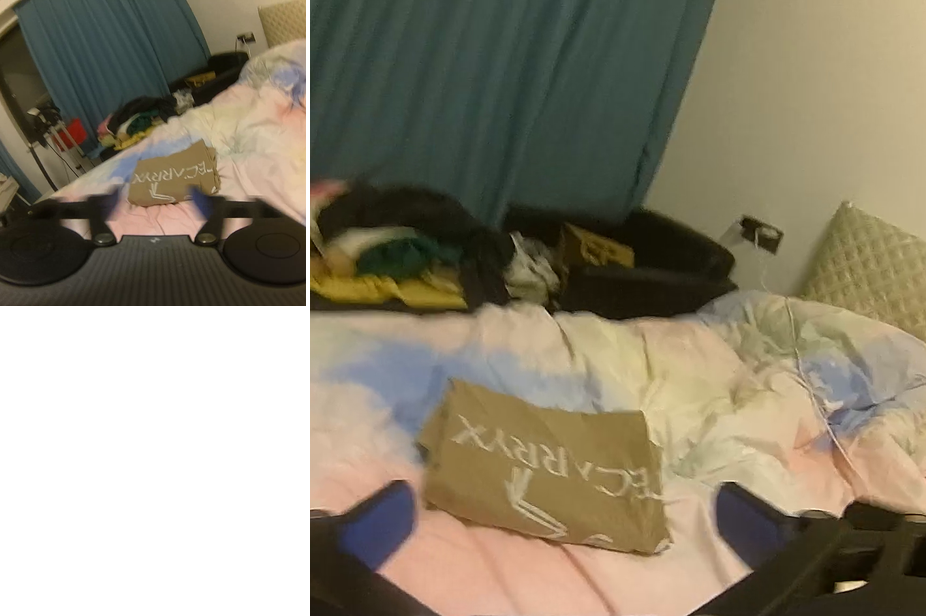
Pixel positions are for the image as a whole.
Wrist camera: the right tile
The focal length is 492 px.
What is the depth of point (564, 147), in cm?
180.4
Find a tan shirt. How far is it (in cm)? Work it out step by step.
Position in the image: (548, 470)
Edge pixels: (418, 446), (662, 489)
Apparent size = sqrt((662 - 418)^2 + (489 - 446)^2) = 248 px
Real size: about 30.8 cm
Depth = focal length * real size / apparent size = 492 * 30.8 / 248 = 61.1 cm
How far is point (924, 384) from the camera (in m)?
1.04
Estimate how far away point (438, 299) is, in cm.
132.9
